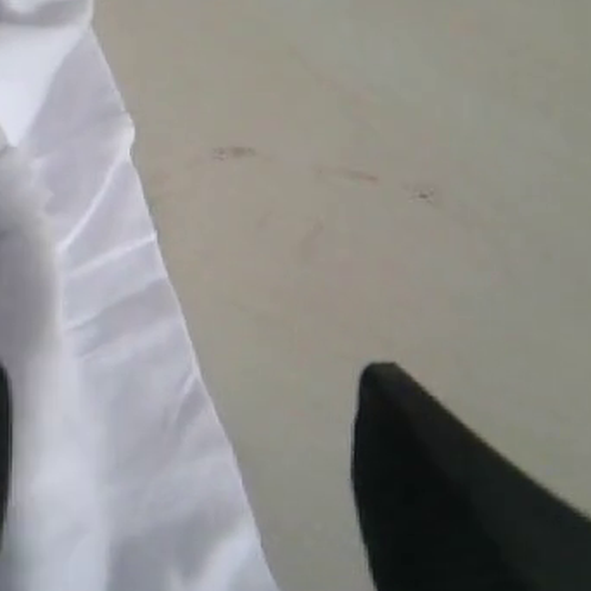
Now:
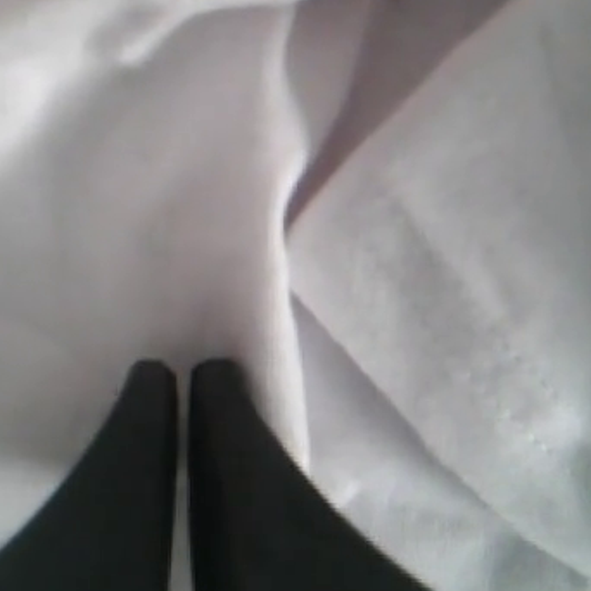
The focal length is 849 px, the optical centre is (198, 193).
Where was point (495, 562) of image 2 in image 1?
out of view
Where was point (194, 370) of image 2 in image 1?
on the gripper
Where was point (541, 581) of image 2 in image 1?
out of view
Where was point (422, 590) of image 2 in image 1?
on the gripper
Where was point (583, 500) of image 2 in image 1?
out of view
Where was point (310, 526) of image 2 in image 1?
on the gripper
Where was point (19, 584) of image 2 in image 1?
on the gripper
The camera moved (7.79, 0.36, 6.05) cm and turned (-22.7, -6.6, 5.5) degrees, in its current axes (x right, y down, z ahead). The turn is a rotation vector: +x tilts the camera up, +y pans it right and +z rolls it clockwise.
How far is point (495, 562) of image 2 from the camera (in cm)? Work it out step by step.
In image 1: out of view, so can't triangulate
Estimated depth ≈ 13.1 cm
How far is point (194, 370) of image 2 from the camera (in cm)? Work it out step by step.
In image 1: it moves with the camera, so can't triangulate
Estimated depth ≈ 11.2 cm
